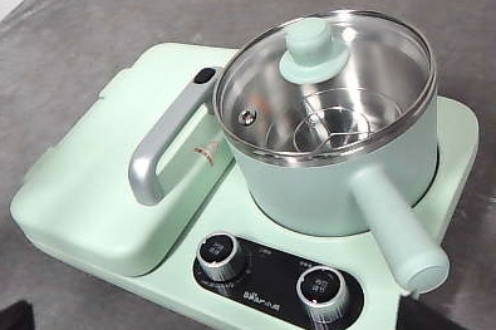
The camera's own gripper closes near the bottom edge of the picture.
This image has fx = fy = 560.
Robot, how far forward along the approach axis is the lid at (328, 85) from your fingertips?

12.1 inches

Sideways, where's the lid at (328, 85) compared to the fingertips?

right 3.3 inches

